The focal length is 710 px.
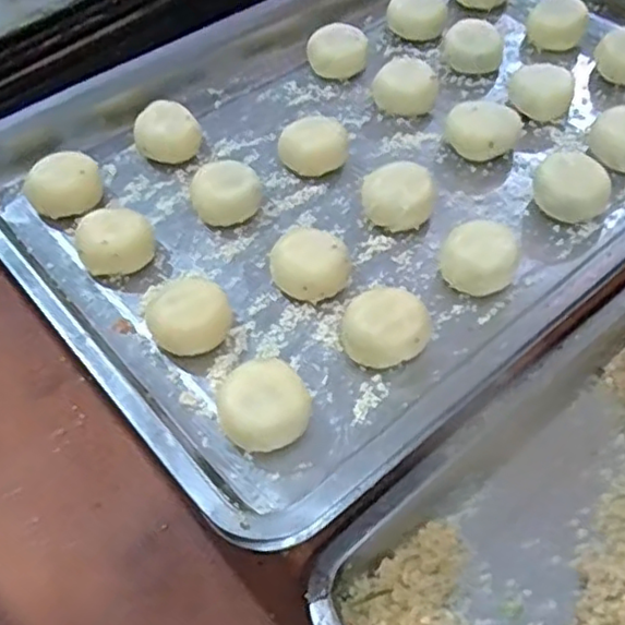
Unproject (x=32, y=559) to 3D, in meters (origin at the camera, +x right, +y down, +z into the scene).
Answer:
(-0.164, 0.144, 0.412)

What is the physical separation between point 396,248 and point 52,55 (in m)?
0.42

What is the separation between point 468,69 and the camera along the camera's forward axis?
2.064ft

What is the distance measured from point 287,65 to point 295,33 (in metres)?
0.04

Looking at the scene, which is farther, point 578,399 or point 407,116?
point 407,116

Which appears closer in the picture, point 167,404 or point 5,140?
point 167,404

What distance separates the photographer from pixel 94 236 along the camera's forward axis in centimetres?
47.9

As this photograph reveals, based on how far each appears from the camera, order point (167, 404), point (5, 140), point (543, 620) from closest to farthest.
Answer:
point (543, 620) < point (167, 404) < point (5, 140)

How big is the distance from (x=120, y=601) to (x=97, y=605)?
13mm

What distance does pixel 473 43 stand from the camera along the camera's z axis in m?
0.62

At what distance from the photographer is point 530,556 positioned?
39.3cm

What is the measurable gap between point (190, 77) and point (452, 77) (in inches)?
9.15

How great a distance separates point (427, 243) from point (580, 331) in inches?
4.95

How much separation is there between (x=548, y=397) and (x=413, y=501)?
113 millimetres

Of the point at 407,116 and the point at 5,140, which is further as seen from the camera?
the point at 407,116

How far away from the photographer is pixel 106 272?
48.8 cm

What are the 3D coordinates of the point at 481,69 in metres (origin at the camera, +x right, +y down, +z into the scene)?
(0.149, -0.215, 0.627)

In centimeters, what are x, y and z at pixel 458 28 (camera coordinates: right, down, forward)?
(13.0, -25.1, 63.0)

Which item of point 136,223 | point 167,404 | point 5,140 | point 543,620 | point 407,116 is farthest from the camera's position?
point 407,116

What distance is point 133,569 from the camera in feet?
1.33

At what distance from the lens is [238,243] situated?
1.664 feet

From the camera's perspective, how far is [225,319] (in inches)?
17.84

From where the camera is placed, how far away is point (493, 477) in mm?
421
